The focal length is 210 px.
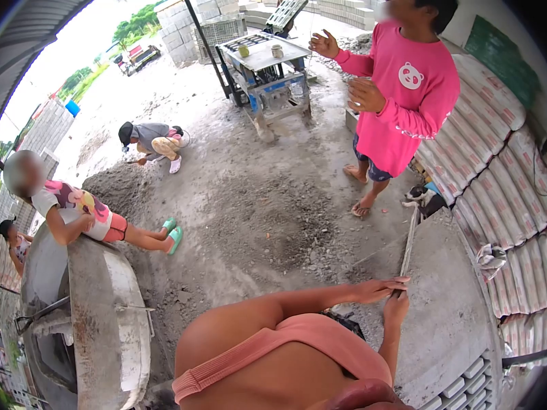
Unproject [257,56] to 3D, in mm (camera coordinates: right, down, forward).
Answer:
(-107, -1110, 1281)

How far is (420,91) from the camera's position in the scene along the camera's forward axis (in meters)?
0.462

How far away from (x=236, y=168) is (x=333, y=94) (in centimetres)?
149.3

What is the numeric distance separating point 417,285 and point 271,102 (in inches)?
67.41

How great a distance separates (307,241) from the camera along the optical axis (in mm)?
1442

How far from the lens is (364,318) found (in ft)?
1.649

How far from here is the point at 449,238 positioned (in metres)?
0.548

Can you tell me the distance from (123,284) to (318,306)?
99.7 centimetres

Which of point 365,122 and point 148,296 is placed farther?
point 148,296

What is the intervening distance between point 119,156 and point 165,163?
4.290ft

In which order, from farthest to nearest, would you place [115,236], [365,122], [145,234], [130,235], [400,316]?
[145,234] → [130,235] → [115,236] → [365,122] → [400,316]

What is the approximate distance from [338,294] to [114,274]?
3.560ft

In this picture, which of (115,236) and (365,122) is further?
(115,236)

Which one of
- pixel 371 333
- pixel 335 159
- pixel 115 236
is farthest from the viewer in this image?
pixel 335 159

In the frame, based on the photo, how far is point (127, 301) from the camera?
80.2cm

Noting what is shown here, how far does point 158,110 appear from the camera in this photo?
111.78 inches

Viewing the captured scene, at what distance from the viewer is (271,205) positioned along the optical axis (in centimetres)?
156.1

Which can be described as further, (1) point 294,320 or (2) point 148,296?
(2) point 148,296

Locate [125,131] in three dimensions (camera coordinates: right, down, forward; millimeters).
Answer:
(-1373, -717, 1528)

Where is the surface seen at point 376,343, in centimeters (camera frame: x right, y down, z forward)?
(31.0, 39.9, 46.2)

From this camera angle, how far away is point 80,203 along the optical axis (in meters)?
0.736

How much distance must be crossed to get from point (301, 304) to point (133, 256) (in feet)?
5.289

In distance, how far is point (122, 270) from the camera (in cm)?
92.7
